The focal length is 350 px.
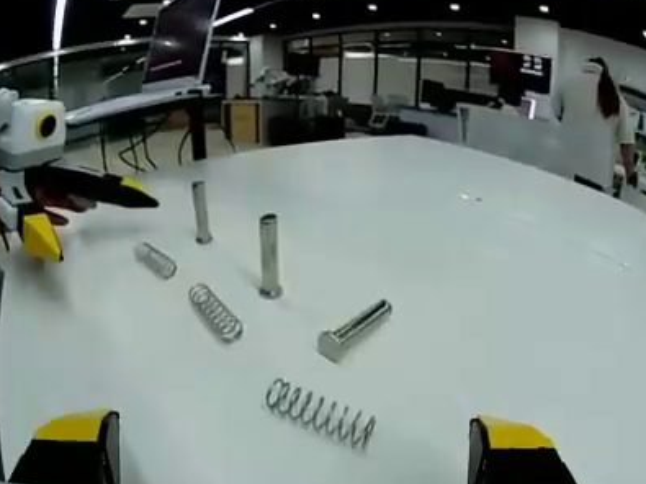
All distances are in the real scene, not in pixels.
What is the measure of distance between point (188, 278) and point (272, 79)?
17.996 feet

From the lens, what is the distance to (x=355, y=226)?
369 mm

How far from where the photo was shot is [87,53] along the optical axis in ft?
13.77

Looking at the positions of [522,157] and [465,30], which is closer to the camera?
[522,157]

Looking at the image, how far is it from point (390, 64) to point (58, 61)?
18.526ft

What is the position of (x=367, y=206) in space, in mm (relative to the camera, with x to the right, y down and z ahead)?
(55, -44, 430)

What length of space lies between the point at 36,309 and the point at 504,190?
0.69 m

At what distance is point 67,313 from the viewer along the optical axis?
0.668ft

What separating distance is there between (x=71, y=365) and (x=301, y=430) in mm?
144

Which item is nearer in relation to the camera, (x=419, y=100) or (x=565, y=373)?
(x=565, y=373)

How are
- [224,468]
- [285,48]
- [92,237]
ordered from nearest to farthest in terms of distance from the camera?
[224,468]
[92,237]
[285,48]

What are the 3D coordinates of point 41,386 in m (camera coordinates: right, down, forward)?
(-0.162, 0.082, 0.138)

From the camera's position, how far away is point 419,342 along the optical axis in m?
0.20

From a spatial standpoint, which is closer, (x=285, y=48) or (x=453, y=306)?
(x=453, y=306)

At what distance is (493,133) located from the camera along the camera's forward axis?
1144 millimetres

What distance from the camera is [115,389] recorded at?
15.0 centimetres

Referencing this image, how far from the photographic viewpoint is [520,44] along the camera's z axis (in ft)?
13.04

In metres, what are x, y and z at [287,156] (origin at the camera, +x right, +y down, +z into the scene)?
(-0.072, -0.180, 0.708)

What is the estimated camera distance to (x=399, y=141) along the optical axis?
100.2 cm

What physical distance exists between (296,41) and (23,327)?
654.4 centimetres

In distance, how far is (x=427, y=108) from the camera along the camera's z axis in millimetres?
4587

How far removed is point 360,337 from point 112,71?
6.35 metres

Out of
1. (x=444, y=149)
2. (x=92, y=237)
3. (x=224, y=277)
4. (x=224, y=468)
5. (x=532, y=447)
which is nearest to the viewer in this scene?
(x=532, y=447)
